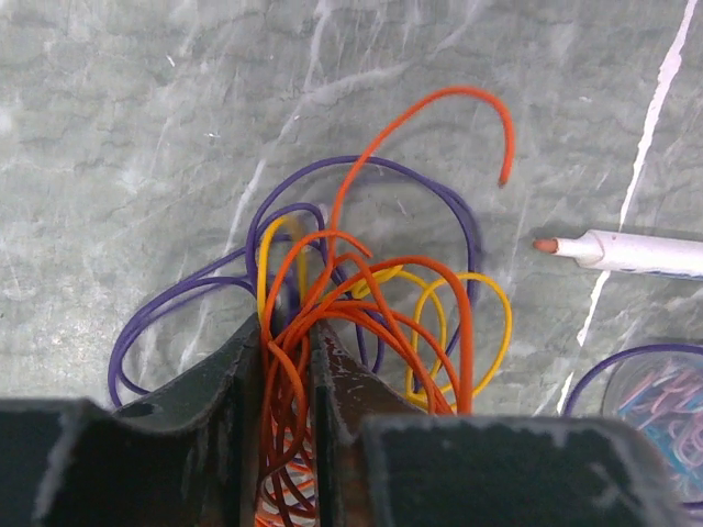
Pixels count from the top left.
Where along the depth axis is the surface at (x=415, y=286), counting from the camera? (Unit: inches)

Depth: 6.2 in.

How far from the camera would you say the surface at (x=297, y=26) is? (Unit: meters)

0.128 m from the camera.

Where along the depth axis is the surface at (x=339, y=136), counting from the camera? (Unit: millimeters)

The camera is 139 mm from the surface at (x=339, y=136).

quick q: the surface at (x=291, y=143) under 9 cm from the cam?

No

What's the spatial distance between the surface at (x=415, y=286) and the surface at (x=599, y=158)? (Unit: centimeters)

Close to 7.1 cm.

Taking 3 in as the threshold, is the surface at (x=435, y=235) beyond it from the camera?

Yes

